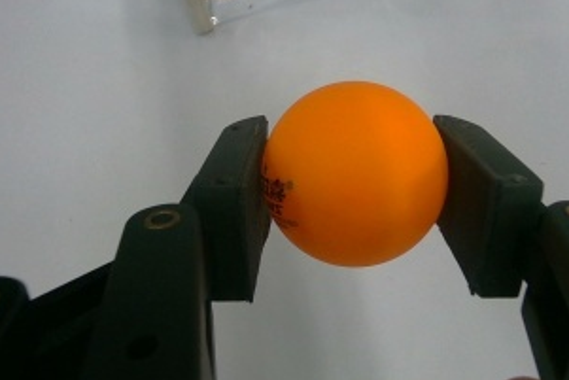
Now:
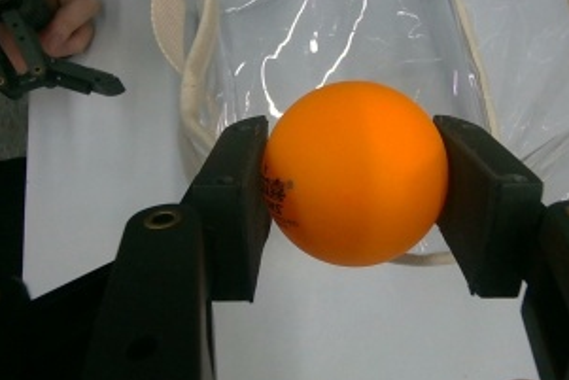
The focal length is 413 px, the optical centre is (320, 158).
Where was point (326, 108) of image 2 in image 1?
moved
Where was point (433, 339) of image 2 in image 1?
[492, 123]
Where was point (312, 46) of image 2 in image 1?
out of view
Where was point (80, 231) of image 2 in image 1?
[7, 58]
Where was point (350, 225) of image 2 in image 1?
moved
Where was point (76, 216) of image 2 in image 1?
[0, 41]
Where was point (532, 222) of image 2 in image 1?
on the gripper
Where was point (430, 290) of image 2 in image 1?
[478, 63]
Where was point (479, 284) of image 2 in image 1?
on the gripper
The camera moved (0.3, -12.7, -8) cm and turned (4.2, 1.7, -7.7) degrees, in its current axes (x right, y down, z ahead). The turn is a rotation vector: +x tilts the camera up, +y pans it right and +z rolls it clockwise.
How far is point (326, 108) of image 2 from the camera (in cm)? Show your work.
Same point in image 1: it moved, so can't triangulate
Depth ≈ 9.3 cm
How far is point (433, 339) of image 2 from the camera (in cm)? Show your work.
Same point in image 1: (492, 123)
Lens distortion: small
With the camera's turn undone = (492, 123) rotated by (-4.2, -1.7, 7.7) degrees = (479, 176)
Disparity in y = 176 - 339 = -163 px
Pixels from centre = 176 - 158 = 18 px
Depth = (focal length × move down - pixels from centre × move ahead) / disparity = (413 × (-12.7) - 18 × (-8)) / (-163) = (-5245.1 - (-144)) / (-163) = -5101.1 / (-163) = 31.3 cm
